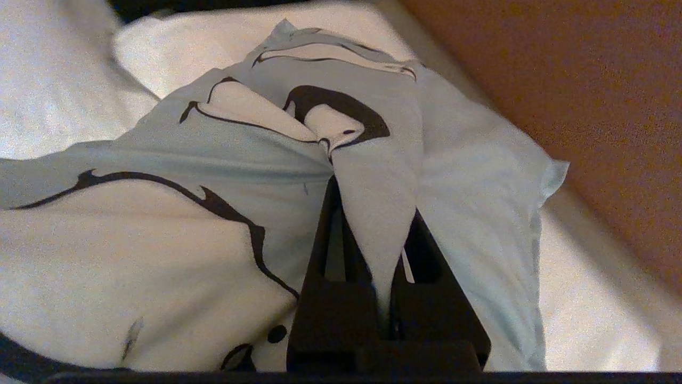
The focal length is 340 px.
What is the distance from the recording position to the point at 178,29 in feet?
1.625

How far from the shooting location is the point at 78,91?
40.4 centimetres

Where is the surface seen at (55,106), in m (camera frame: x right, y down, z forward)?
(-0.325, -0.096, 0.386)

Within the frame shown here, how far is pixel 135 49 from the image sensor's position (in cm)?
47.7

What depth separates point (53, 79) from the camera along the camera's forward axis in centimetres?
38.7

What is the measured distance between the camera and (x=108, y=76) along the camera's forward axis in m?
0.439

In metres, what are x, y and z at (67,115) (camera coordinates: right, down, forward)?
(-0.318, -0.088, 0.393)

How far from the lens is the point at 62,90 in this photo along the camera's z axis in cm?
39.2

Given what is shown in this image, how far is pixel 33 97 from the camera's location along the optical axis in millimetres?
372

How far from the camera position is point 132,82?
1.534 ft

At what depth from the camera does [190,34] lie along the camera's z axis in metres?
0.496

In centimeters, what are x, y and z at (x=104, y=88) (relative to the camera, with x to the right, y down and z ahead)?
(-30.0, -13.0, 42.9)
